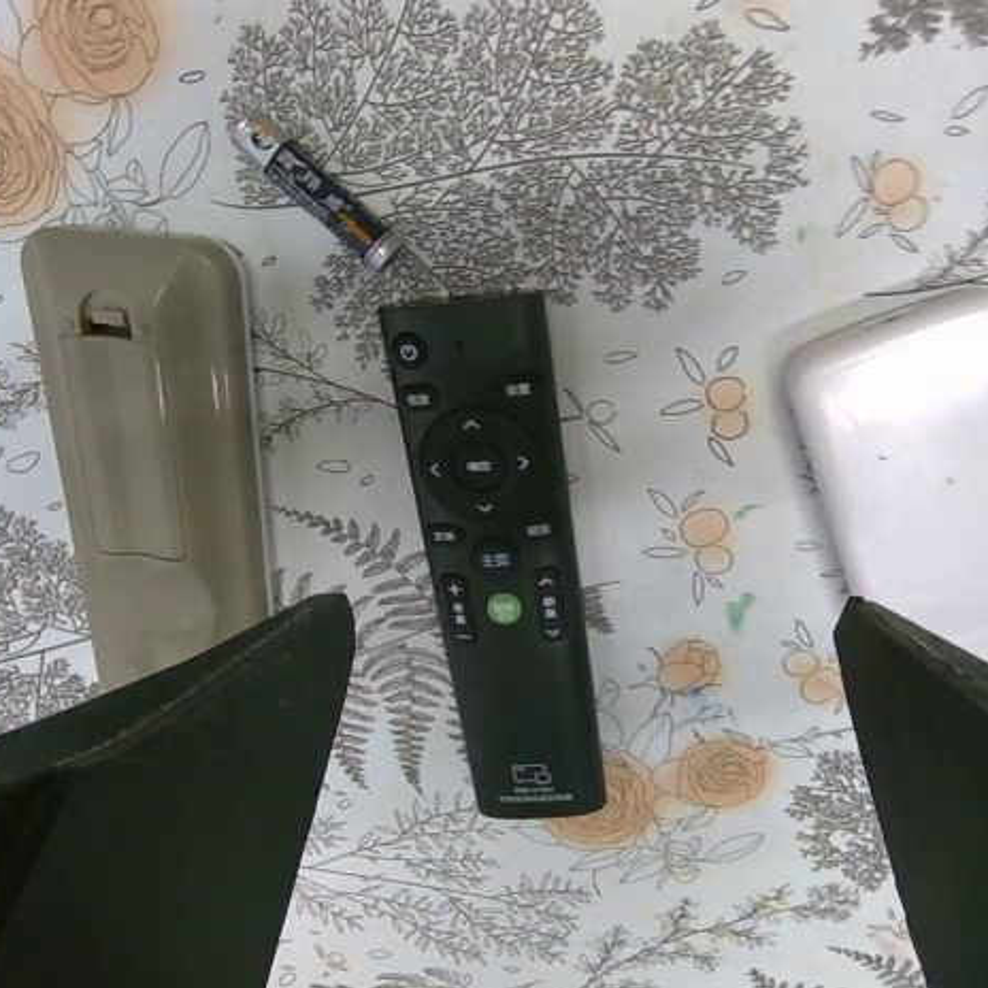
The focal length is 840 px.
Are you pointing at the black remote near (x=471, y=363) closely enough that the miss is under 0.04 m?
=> Yes.
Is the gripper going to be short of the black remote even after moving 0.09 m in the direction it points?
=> No.
